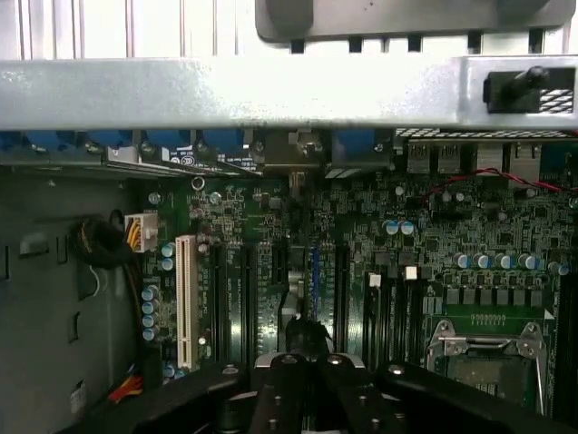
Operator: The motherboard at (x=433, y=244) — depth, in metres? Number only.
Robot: 0.23
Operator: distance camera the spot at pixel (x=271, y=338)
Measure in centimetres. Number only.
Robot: 24
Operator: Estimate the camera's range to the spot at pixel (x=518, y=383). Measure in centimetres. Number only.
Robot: 23
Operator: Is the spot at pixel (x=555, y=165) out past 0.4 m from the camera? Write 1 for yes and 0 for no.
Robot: 0
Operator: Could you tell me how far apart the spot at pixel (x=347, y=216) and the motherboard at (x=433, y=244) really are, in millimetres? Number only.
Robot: 58
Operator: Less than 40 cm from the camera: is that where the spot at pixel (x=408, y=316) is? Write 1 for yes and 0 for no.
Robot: 1
